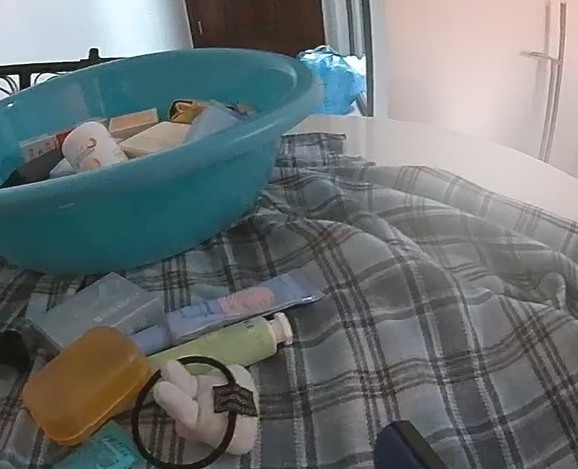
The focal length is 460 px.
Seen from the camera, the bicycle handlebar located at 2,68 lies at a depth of 71.1cm.
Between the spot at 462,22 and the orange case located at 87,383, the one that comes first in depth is the orange case located at 87,383.
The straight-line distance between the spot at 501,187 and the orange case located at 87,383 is 38.0cm.
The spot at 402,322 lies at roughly 23.4cm from the camera.
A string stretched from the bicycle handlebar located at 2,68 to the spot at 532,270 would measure 88.8cm.
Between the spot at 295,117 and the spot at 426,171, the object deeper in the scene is the spot at 426,171.
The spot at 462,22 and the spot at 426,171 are 130.3cm apart.
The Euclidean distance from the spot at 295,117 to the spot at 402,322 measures 13.3cm.
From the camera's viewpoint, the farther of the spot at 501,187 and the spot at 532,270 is the spot at 501,187.
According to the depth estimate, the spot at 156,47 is 289.4cm from the camera.
